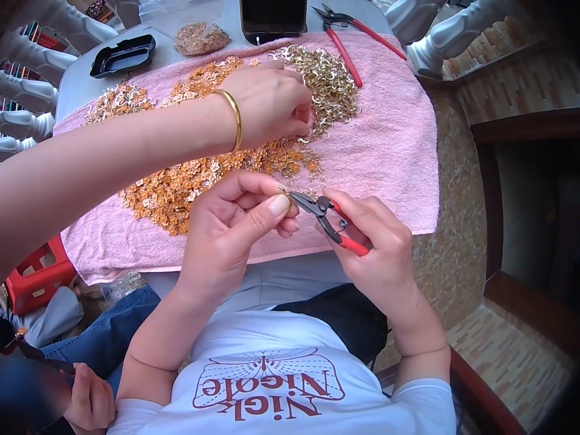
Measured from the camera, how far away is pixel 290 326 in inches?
11.06

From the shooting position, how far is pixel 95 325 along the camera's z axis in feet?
1.187

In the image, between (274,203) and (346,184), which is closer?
(274,203)

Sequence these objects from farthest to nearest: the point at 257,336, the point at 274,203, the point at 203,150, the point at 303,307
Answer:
the point at 303,307, the point at 257,336, the point at 274,203, the point at 203,150

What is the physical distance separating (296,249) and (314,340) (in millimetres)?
135

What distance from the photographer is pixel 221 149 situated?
0.148 m

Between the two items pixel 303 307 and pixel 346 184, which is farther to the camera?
pixel 303 307

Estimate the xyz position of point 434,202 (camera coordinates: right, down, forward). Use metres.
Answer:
(0.197, -0.019, 0.256)

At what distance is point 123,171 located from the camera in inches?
4.16

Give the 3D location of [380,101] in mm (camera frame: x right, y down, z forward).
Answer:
(118, -145, 239)

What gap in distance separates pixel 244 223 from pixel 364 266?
11.8 cm

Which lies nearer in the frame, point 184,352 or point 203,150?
point 203,150

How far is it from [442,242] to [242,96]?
105.1 cm

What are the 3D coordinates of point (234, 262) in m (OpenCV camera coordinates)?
(-0.040, 0.033, 0.157)

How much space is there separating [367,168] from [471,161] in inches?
38.90

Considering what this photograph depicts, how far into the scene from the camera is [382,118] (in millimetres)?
241

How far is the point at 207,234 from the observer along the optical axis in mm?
163

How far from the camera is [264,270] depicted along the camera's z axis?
0.391 meters

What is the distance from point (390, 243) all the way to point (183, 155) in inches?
6.98

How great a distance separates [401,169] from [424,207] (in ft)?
0.210

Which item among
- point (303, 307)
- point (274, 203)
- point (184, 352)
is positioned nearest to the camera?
point (274, 203)

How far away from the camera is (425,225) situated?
260 mm

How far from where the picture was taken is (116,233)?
0.235 metres
